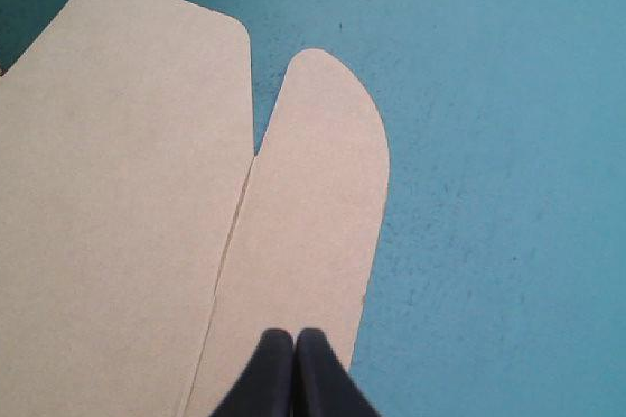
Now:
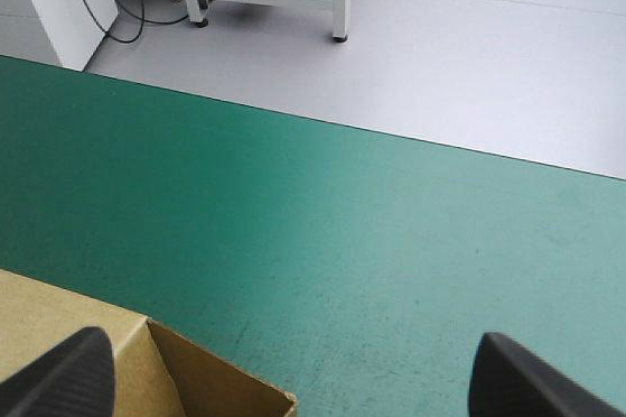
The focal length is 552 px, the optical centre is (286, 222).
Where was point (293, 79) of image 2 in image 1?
out of view
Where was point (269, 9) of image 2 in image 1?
out of view
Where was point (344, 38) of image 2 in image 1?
out of view
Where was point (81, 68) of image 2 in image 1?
out of view
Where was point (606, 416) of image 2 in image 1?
on the gripper
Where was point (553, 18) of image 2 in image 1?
out of view
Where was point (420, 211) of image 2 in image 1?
out of view
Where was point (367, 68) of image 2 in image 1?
out of view
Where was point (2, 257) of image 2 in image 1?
out of view
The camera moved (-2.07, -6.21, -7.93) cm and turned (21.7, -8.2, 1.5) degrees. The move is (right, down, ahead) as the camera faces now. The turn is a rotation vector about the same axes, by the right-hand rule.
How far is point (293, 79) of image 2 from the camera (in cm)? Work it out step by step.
Same point in image 1: out of view, so can't triangulate
Depth ≈ 181.3 cm
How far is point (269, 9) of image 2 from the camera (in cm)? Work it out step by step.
Same point in image 1: out of view, so can't triangulate
Depth ≈ 205.8 cm
